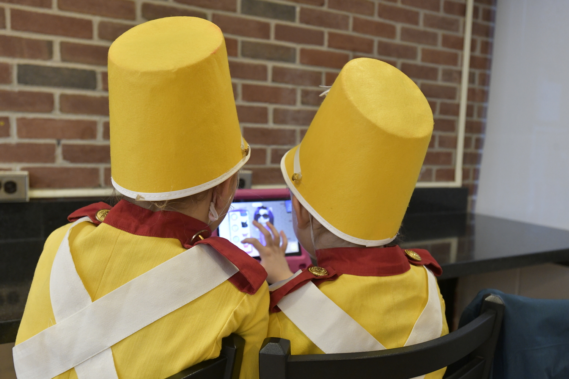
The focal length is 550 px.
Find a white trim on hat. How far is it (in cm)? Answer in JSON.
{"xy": [179, 192], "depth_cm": 81.5}
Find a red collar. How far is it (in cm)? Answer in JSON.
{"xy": [179, 232], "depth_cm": 81.3}
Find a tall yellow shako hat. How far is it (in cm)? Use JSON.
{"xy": [362, 153], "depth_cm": 87.5}
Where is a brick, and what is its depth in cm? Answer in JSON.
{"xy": [51, 24], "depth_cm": 127.9}
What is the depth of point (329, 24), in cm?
162.6
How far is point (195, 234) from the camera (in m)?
0.831
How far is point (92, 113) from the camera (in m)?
1.347
